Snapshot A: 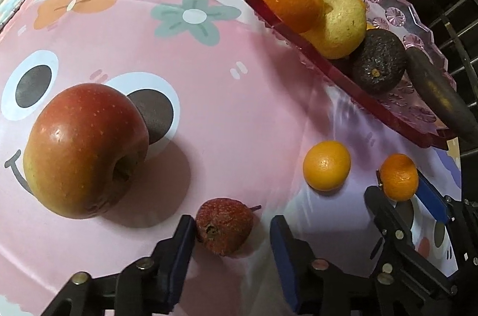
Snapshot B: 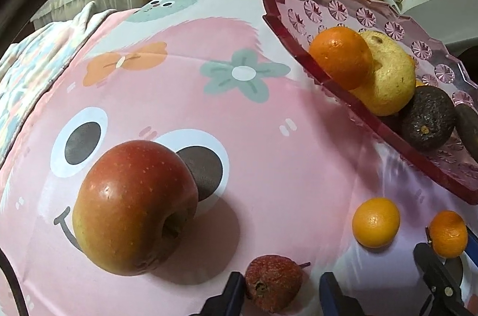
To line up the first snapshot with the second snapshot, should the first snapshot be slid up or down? down
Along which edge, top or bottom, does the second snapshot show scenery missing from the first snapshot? top
